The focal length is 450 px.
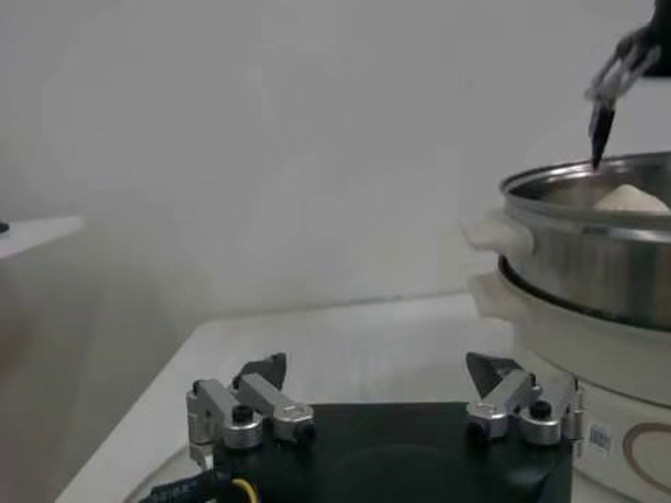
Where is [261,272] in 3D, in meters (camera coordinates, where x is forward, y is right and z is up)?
(0.748, -0.121, -0.035)

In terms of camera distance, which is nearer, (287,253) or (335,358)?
(335,358)

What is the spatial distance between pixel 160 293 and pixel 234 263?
142 mm

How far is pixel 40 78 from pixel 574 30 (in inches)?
30.62

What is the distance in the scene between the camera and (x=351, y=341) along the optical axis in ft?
2.041

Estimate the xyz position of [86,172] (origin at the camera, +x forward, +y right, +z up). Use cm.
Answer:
(71.9, -39.0, 12.3)

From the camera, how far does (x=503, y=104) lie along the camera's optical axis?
64.8 centimetres

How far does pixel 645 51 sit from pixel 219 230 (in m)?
0.594

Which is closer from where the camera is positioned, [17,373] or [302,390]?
[302,390]

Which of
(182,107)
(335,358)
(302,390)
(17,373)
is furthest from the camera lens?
(17,373)

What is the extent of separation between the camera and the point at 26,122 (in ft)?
2.300

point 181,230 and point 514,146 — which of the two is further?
point 181,230

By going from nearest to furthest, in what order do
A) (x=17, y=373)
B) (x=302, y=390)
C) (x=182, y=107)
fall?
(x=302, y=390) → (x=182, y=107) → (x=17, y=373)

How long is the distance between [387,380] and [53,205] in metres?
0.602

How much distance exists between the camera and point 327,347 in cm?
61.4

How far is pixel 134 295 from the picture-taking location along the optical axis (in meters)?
0.776

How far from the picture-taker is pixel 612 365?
28.9 cm

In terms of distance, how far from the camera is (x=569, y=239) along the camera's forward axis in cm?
29.2

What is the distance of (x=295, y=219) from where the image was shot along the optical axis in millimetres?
719

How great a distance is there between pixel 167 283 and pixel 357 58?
18.57 inches

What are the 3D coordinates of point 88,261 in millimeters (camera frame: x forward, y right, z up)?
(762, -412, -17)

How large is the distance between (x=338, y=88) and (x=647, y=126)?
459 mm

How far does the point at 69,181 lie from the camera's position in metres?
0.724
